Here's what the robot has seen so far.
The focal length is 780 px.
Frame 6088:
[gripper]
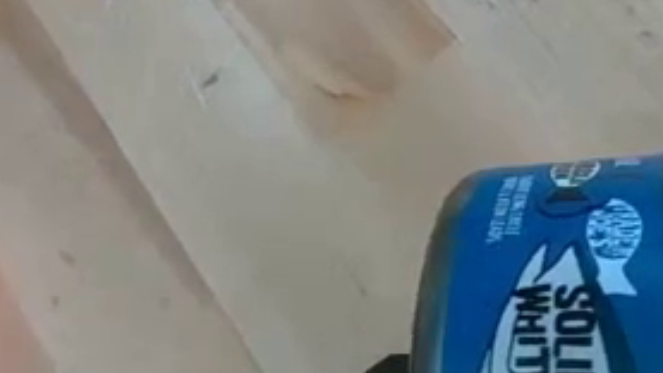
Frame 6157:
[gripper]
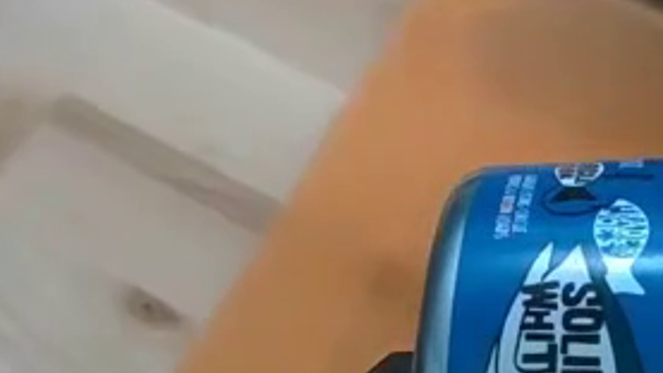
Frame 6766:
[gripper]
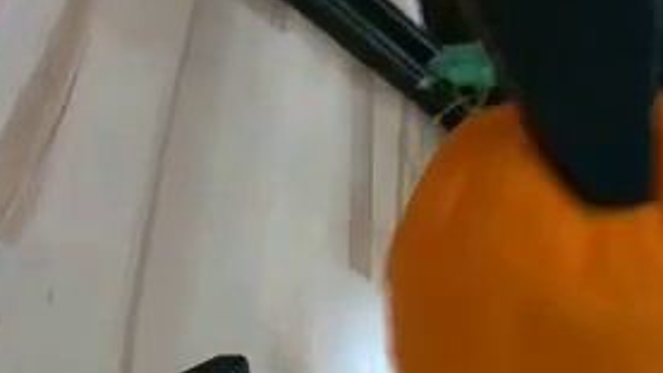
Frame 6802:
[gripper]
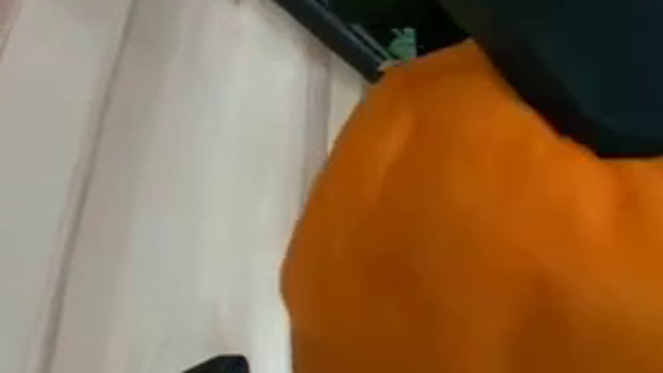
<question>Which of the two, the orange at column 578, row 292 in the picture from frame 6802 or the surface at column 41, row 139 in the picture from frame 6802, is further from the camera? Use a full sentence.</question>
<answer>That would be the surface at column 41, row 139 in the picture from frame 6802.</answer>
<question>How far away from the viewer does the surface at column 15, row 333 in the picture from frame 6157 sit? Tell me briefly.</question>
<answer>Approximately 24.9 cm.</answer>
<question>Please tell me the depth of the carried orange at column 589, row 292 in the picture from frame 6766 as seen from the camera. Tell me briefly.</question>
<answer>10.5 cm, roughly.</answer>
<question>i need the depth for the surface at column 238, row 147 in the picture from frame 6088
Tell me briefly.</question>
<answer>21.0 cm.</answer>
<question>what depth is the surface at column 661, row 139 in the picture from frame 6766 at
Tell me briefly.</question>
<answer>I'd say 11.5 cm.</answer>
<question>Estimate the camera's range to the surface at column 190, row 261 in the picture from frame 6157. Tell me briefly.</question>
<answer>Estimated at 24.9 cm.</answer>
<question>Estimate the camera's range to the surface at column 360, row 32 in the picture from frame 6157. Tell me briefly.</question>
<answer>Estimated at 27.2 cm.</answer>
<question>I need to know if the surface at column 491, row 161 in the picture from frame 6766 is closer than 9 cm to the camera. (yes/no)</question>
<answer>no</answer>
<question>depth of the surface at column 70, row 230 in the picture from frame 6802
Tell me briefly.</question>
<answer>Close to 40.0 cm.</answer>
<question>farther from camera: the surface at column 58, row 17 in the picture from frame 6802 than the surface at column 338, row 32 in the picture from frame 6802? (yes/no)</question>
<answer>no</answer>
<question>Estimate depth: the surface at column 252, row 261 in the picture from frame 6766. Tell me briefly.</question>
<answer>Approximately 47.0 cm.</answer>
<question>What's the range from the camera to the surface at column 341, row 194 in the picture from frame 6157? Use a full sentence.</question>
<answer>The camera is 24.8 cm from the surface at column 341, row 194 in the picture from frame 6157.</answer>
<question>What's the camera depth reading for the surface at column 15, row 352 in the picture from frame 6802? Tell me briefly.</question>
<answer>Around 35.5 cm.</answer>
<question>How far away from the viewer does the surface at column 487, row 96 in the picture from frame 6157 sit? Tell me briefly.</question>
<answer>Around 24.6 cm.</answer>
